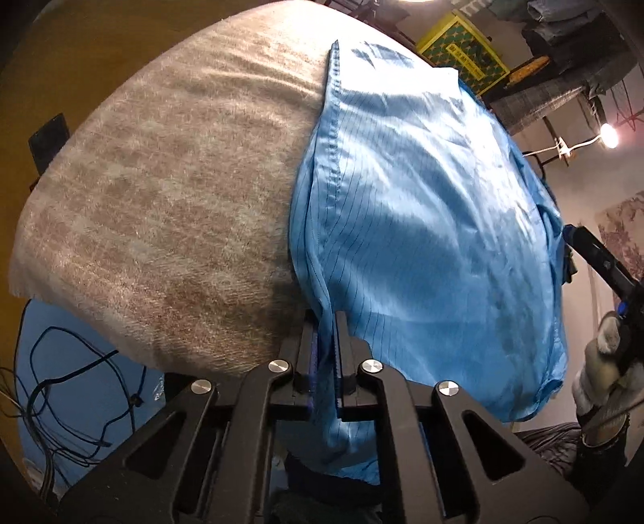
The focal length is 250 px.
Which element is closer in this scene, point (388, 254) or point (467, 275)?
point (388, 254)

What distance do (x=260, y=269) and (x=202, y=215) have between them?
0.04 meters

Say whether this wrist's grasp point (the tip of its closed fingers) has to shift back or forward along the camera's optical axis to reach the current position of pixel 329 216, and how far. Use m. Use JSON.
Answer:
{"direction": "forward", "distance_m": 0.025}

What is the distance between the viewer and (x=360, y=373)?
0.08 metres

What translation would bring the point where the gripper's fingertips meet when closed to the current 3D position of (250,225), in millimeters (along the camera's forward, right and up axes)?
(7, -42, 52)

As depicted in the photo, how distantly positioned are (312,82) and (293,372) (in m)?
0.24

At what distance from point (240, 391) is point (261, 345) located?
0.05 meters

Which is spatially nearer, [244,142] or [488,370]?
[244,142]

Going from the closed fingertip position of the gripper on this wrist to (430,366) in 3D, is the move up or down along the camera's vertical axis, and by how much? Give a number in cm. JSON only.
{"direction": "down", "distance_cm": 5.0}

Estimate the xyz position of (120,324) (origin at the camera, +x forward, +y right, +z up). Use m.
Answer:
(0.088, -0.101, -0.034)

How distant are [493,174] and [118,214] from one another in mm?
475

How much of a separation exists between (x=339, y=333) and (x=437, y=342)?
0.363 feet

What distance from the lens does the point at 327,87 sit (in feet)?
0.65

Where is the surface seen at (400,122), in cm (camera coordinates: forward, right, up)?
(23.2, 8.3, 14.3)

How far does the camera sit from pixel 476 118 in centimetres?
40.7

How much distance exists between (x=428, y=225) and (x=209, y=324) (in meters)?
0.17

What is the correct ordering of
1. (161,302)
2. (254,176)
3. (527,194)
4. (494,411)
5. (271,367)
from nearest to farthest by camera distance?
(271,367)
(161,302)
(254,176)
(494,411)
(527,194)

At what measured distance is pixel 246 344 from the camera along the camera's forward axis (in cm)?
11.8

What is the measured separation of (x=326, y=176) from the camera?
16.1 centimetres

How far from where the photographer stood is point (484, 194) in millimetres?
283

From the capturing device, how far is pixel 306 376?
0.08 meters

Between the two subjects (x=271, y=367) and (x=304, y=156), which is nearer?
(x=271, y=367)

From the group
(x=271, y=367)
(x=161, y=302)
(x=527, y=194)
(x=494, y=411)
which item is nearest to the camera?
(x=271, y=367)

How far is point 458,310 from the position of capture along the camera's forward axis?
18.8 centimetres

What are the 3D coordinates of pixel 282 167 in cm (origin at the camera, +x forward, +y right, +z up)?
(15.8, -2.8, 5.9)

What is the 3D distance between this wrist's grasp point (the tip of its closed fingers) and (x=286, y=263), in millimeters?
38

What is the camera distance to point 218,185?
0.440ft
